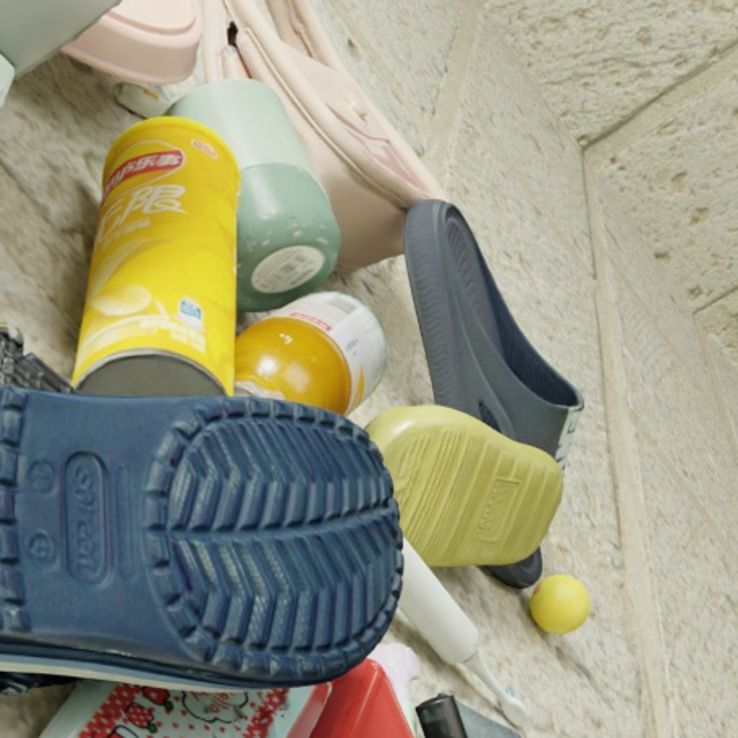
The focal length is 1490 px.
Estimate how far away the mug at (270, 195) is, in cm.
83.9
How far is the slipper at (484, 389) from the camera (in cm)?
96.8
